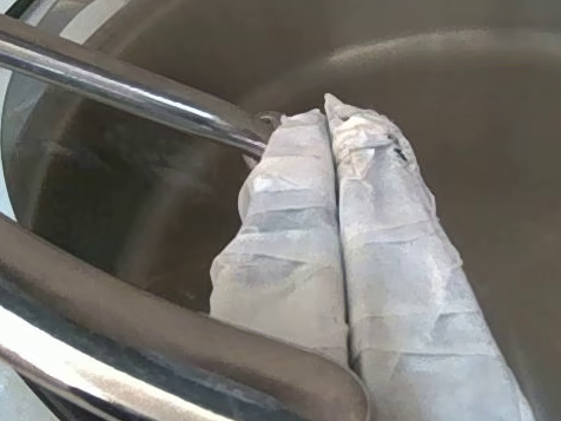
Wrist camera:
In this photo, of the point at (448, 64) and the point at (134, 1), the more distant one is the point at (448, 64).
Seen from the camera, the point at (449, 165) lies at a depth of 0.299 m.
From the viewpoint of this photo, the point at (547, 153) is 0.294 m away.
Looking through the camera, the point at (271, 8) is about 0.293 m away.
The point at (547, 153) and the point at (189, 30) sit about 0.146 m from each other.
